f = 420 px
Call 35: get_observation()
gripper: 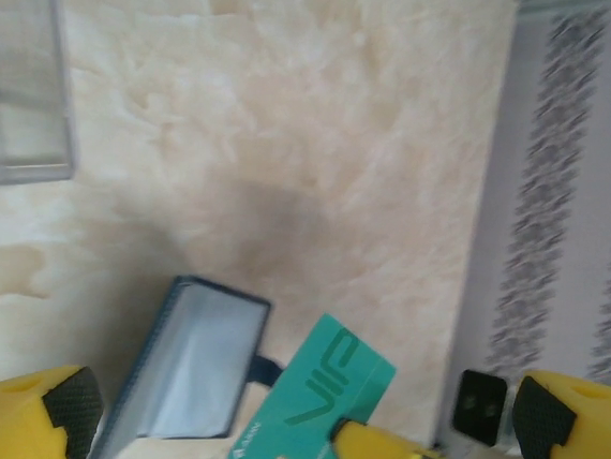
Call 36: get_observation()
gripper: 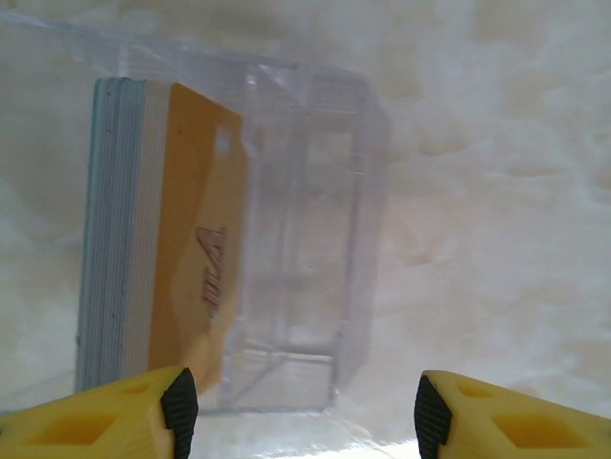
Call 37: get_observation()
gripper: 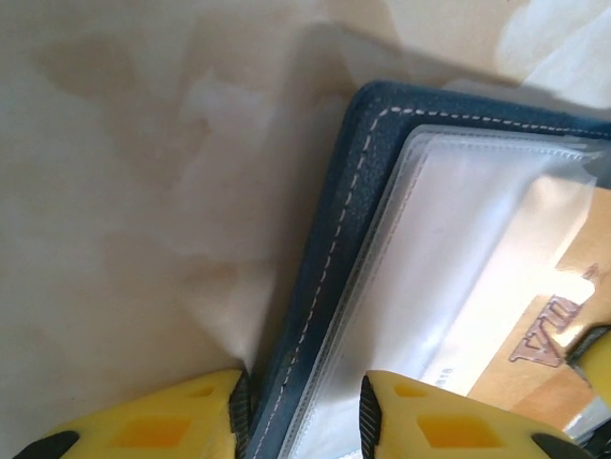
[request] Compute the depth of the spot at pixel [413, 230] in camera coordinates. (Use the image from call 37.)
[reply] The camera is 0.076 meters from the spot at pixel [413, 230].
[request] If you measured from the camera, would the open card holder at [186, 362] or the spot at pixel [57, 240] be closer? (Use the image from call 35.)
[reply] The spot at pixel [57, 240] is the nearer one.
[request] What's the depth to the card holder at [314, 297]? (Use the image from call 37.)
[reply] The camera is 0.077 meters from the card holder at [314, 297].
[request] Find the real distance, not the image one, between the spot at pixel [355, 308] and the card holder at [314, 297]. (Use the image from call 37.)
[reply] Estimated: 0.009 meters.
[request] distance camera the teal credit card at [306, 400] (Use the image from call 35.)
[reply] Maybe 0.209 meters.
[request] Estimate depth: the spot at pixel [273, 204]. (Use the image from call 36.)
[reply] Roughly 0.170 meters from the viewpoint.
